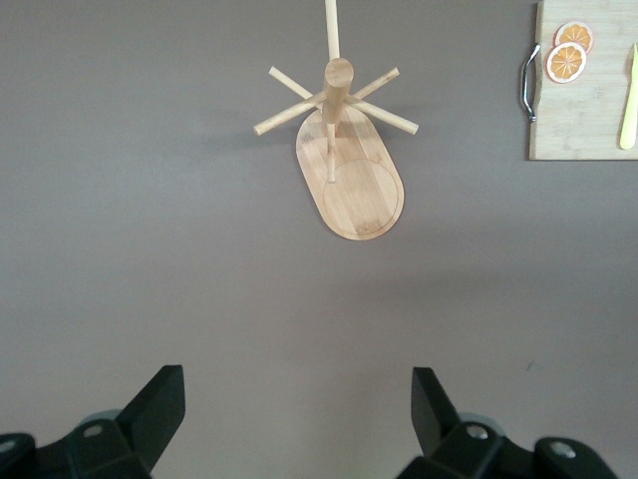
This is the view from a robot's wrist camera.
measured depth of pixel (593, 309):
65.7 centimeters.
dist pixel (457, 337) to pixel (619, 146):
39.9 centimeters.
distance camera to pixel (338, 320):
64.9 centimeters.
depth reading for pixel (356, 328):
65.1 centimeters.
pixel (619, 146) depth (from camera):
60.6 centimeters.
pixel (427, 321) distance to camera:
65.3 centimeters.
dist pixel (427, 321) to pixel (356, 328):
12.0 centimeters.
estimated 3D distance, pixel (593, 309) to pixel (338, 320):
43.8 centimeters.
